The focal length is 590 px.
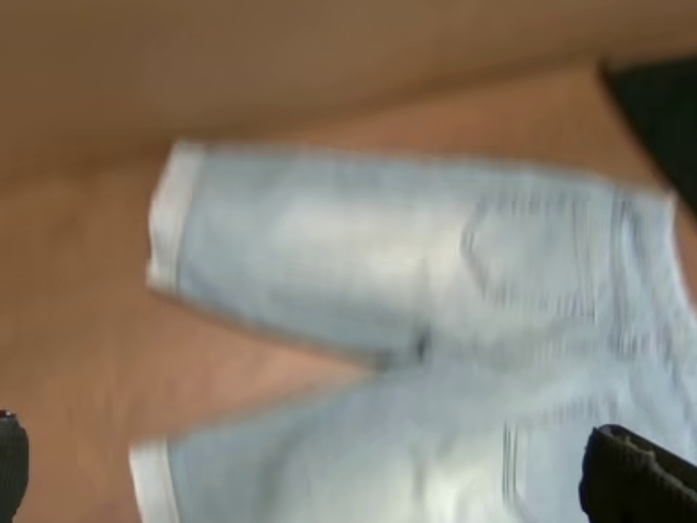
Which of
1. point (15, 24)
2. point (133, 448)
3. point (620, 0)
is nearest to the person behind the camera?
point (15, 24)

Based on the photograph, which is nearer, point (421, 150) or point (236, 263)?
point (236, 263)

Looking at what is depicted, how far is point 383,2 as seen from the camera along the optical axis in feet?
1.74

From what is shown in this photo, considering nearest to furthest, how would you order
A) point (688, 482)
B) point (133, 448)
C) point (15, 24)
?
point (688, 482)
point (15, 24)
point (133, 448)

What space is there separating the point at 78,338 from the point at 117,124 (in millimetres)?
215

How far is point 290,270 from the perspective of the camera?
0.59 meters

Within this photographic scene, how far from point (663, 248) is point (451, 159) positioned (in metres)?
0.24

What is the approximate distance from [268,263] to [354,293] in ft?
0.30

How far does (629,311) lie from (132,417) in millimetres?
492

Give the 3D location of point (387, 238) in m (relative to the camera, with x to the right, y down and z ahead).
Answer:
(0.039, -0.025, 0.612)

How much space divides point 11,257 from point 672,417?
2.158 ft

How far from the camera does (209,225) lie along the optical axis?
1.966 ft

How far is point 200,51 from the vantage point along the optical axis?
507 mm

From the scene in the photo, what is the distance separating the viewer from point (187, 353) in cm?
54.7

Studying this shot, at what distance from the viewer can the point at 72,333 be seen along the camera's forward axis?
0.54m

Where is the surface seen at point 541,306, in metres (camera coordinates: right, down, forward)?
(0.192, 0.044, 0.598)

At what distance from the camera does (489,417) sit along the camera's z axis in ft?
1.81

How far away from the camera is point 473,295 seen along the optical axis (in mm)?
596

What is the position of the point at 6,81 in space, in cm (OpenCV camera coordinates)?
(-28.7, -15.1, 46.4)

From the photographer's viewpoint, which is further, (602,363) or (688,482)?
(602,363)

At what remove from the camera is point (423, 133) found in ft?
2.19

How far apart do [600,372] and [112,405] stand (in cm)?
46.0
